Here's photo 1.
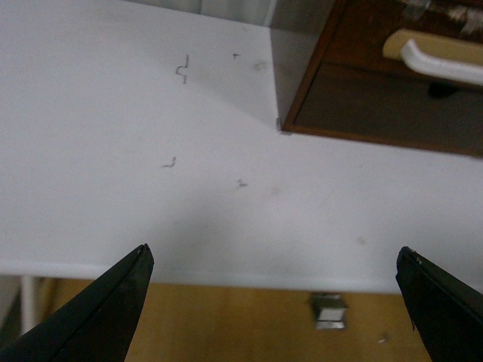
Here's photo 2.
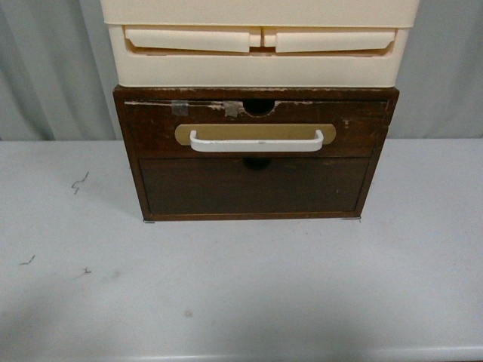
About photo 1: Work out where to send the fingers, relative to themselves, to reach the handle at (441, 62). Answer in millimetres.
187mm right / 28mm up / 235mm forward.
